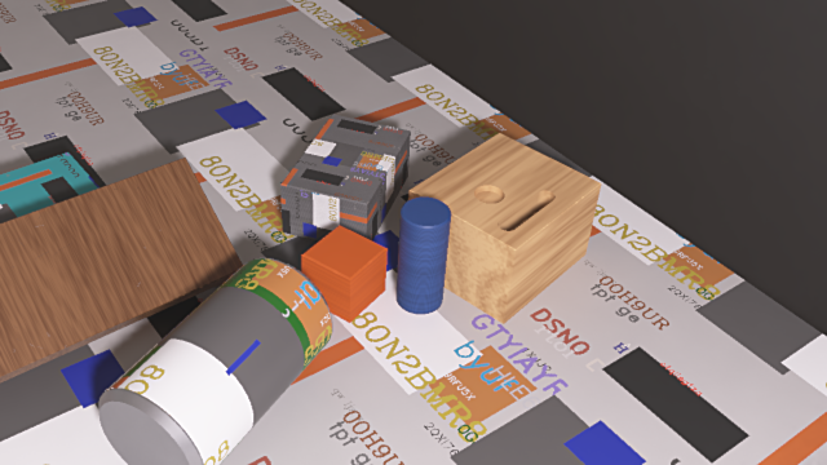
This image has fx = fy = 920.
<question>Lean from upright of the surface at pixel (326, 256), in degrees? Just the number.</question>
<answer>89</answer>
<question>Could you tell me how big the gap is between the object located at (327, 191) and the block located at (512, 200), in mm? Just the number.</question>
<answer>27</answer>
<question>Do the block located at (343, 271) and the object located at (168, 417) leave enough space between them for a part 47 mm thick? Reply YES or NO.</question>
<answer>NO</answer>
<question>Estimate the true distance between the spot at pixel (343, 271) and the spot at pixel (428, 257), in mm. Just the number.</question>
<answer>52</answer>
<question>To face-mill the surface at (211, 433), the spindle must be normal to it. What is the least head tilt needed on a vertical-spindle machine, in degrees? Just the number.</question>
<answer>66</answer>
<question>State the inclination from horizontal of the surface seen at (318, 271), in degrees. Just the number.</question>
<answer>89</answer>
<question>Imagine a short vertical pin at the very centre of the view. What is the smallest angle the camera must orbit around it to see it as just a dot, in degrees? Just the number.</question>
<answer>51</answer>
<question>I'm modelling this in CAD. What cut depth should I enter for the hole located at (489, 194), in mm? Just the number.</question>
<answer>5</answer>
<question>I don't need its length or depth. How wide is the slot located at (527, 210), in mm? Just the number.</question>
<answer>12</answer>
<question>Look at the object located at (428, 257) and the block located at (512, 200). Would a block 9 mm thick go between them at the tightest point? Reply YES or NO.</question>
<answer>NO</answer>
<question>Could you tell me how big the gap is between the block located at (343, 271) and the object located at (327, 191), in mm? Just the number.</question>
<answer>20</answer>
